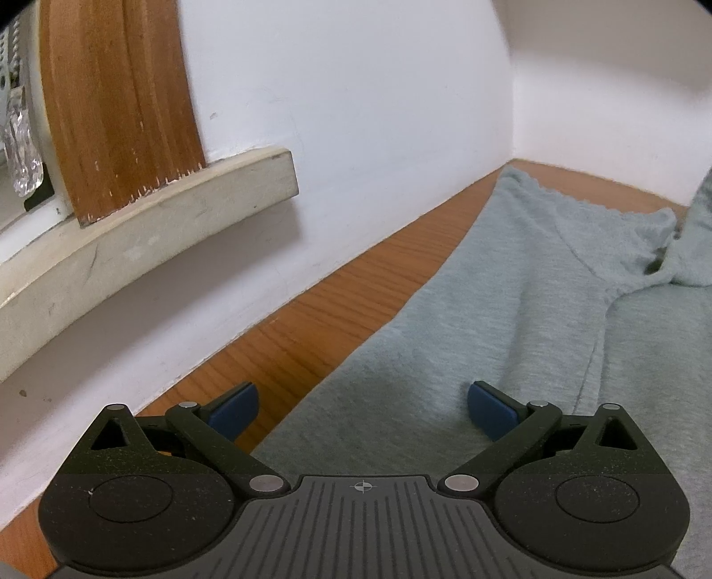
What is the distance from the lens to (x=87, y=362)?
0.136 m

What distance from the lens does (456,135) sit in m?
0.362

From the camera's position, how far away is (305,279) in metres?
0.252

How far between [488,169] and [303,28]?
383 mm

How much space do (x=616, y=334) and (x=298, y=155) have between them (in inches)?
9.89

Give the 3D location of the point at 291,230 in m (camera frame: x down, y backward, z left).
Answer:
(-0.050, -0.228, 0.049)

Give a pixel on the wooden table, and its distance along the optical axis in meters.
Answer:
(356, 285), 0.254 meters

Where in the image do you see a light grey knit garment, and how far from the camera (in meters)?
[511,311], 0.203 meters

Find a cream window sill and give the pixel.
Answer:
(155, 222)

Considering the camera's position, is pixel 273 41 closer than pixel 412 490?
No

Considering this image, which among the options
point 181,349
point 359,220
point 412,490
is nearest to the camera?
point 412,490

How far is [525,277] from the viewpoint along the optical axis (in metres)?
0.227

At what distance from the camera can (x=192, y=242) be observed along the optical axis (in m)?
0.138

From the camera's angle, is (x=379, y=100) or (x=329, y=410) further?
(x=379, y=100)

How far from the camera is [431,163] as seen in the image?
33.9 cm

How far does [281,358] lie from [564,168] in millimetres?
587

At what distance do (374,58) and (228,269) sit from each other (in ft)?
0.703

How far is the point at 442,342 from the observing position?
187 millimetres

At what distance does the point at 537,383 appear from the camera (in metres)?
0.153

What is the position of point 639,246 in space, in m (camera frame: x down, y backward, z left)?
(-0.055, -0.243, -0.288)
